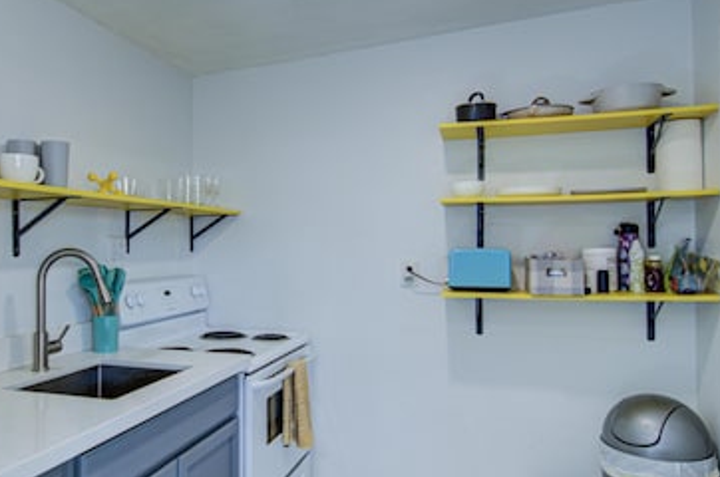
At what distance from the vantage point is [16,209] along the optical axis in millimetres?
1870

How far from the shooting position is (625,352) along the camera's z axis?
8.83 ft

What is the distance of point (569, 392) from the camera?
9.02 ft

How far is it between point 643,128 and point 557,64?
1.43 feet

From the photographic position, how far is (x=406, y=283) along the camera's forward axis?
113 inches

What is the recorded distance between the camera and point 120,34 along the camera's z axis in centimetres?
249

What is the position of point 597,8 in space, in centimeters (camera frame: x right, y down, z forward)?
(99, -99, 266)

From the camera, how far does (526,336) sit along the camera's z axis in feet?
9.10

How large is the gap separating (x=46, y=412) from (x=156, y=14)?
1.67 meters

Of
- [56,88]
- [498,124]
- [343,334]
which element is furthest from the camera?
[343,334]

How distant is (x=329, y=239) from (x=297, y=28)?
105cm

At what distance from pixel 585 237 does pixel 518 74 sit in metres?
0.78

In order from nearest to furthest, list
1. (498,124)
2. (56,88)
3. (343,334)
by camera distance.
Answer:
(56,88) < (498,124) < (343,334)

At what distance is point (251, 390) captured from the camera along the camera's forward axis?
2208 millimetres

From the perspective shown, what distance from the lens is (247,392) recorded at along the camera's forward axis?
220cm

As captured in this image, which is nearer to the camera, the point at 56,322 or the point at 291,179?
the point at 56,322

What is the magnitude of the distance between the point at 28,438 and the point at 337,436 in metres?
1.91

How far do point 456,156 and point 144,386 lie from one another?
1.74 meters

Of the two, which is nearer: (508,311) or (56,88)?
(56,88)

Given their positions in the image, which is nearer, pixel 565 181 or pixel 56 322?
pixel 56 322

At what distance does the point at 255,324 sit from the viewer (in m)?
3.07

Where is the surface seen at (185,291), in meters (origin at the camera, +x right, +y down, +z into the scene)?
(-0.89, 0.27, 2.86)

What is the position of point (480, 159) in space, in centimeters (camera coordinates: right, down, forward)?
(52, -36, 275)
